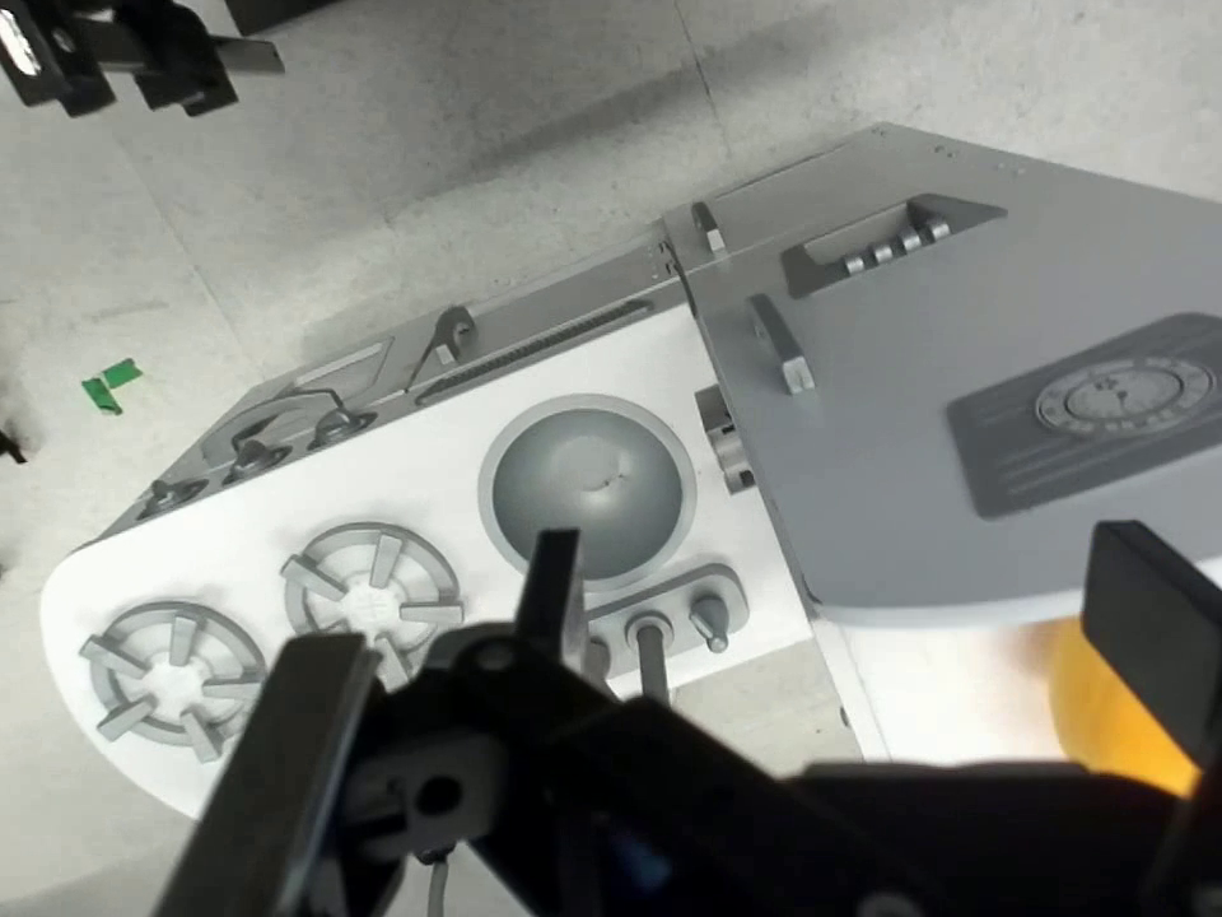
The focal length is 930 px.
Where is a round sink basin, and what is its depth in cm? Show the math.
Pixel: (589, 469)
Opposite edges: (487, 460), (691, 518)
Size in the image = sqrt((691 - 487)**2 + (518 - 460)**2) = 212 px
Actual size ~ 16.3 cm
Depth = focal length * actual size / size in the image = 930 * 16.3 / 212 = 71.5 cm
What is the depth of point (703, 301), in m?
0.665
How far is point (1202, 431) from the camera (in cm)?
29.9
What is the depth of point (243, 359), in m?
1.118
